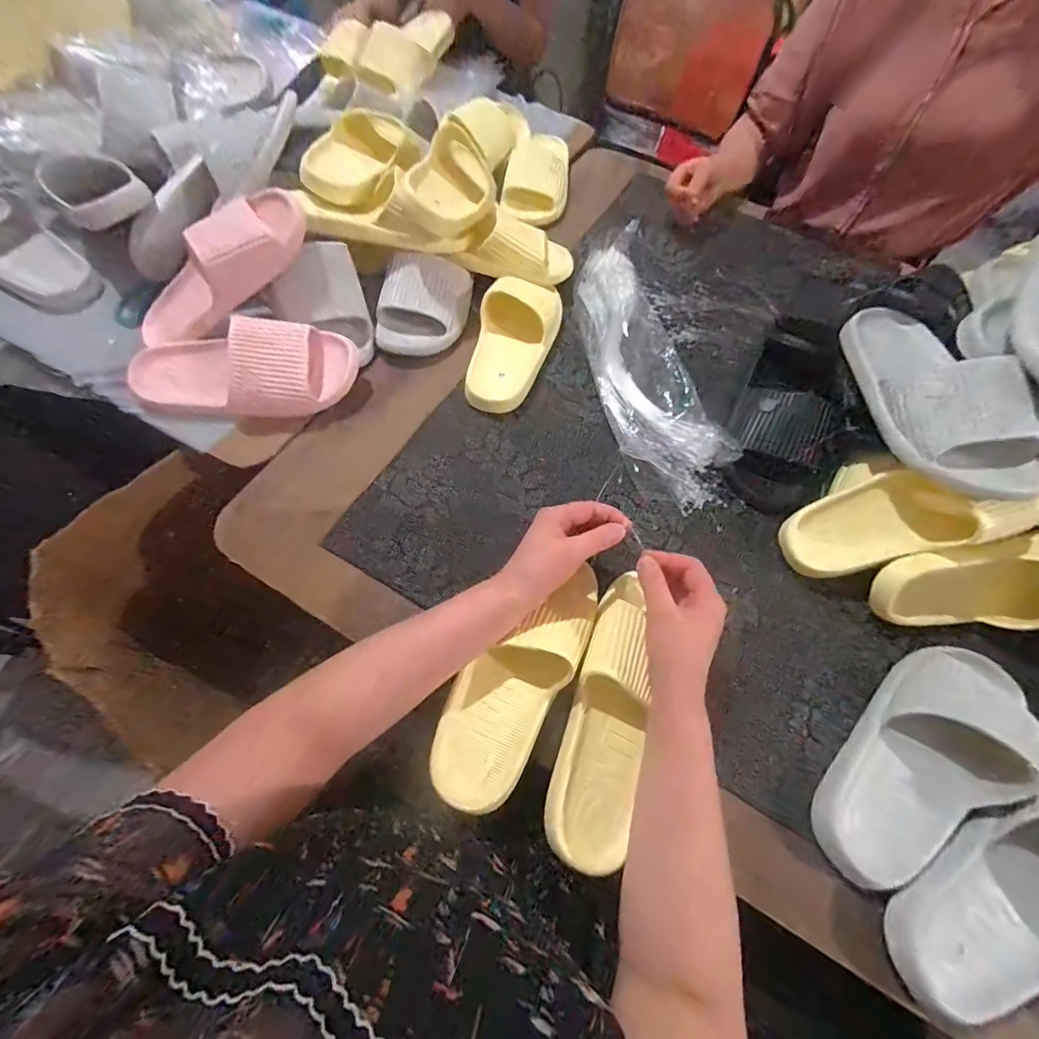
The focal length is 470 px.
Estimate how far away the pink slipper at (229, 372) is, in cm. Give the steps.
Edge pixels: (133, 357), (357, 376)
True size across the line of sight ≈ 26.8 cm
Size in the image = √((357 − 133)² + (376 − 357)²) = 225 px
Distance from the camera = focal length × true size / size in the image = 470 × 26.8 / 225 = 56.0 cm
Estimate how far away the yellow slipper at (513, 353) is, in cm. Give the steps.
Edge pixels: (529, 282), (488, 413)
True size across the line of sight ≈ 18.6 cm
Size in the image = √((529 − 488)² + (413 − 282)²) = 137 px
Distance from the camera = focal length × true size / size in the image = 470 × 18.6 / 137 = 63.8 cm
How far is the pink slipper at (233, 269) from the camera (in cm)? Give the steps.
Edge pixels: (141, 334), (299, 199)
True size across the line of sight ≈ 24.8 cm
Size in the image = √((299 − 141)² + (334 − 199)²) = 208 px
Distance from the camera = focal length × true size / size in the image = 470 × 24.8 / 208 = 56.0 cm
